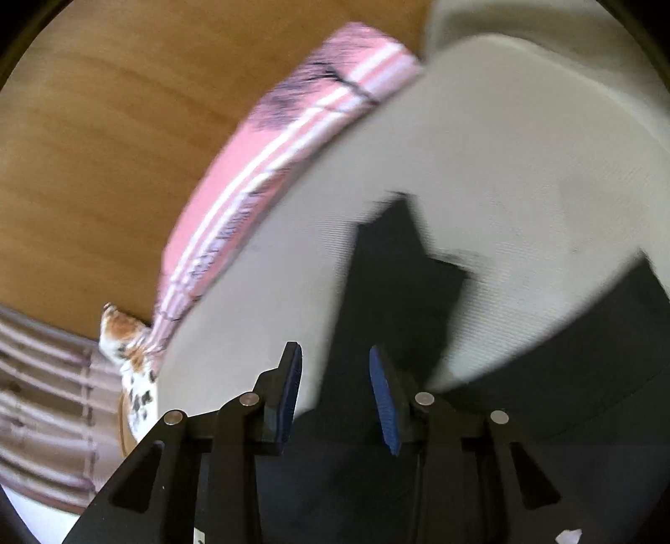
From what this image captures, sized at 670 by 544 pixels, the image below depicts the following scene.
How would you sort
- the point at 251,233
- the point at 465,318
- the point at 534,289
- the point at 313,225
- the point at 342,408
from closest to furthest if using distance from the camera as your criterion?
1. the point at 534,289
2. the point at 465,318
3. the point at 342,408
4. the point at 313,225
5. the point at 251,233

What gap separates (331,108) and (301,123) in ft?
0.137

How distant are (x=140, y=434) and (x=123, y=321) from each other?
0.476 m

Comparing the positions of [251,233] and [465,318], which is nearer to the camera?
[465,318]

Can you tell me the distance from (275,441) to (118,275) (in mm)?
871

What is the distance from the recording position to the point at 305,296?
0.847ft

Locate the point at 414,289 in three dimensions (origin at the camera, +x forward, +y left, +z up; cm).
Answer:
(17.8, -5.7, -0.4)

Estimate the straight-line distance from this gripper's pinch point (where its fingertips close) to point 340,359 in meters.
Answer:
0.080

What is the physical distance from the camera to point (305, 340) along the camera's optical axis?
24.0 cm

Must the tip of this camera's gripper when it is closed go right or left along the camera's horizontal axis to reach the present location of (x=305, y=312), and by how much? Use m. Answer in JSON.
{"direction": "left", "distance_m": 0.028}

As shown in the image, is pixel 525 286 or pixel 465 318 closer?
pixel 525 286

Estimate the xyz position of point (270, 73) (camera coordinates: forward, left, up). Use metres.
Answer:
(0.322, 0.108, 0.360)

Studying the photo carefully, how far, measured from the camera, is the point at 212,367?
37.2cm

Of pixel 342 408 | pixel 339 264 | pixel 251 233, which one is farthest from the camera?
pixel 251 233

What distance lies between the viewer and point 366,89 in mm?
241

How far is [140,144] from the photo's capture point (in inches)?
13.72

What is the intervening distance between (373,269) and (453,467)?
171 millimetres

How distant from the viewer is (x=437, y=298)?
0.538ft

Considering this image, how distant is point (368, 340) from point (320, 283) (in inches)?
3.16

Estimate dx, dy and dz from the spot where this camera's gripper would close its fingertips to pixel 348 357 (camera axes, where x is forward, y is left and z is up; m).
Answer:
(0.071, -0.011, -0.023)

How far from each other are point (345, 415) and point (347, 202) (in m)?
0.198

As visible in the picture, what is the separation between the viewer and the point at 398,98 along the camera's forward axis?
24.7 cm

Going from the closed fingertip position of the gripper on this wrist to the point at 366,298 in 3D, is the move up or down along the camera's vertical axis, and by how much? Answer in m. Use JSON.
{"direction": "up", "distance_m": 0.024}

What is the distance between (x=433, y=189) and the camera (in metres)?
0.188

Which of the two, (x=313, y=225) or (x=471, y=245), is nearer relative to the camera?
(x=471, y=245)

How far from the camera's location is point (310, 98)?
26.1cm

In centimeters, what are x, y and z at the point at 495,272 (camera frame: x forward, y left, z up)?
(14.0, -10.2, 0.7)
